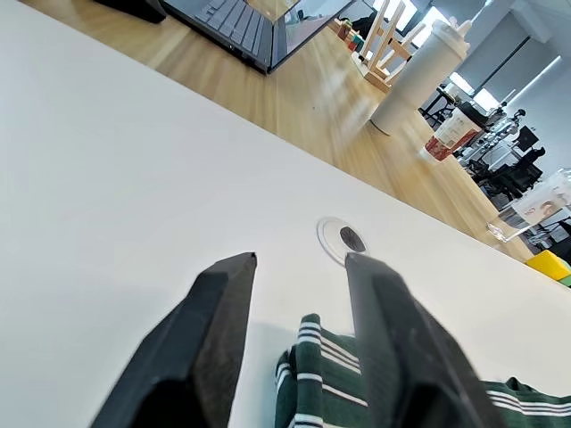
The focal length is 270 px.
- Would a 10 cm slot accommodate the tall white bottle at (415,67) widthwise? Yes or no?
- Yes.
- What's the range from the camera to the tall white bottle at (415,67)? Round it.
- 51 cm.
- Guess how far the laptop at (242,21) is from the lens. Round it.
- 48 cm.
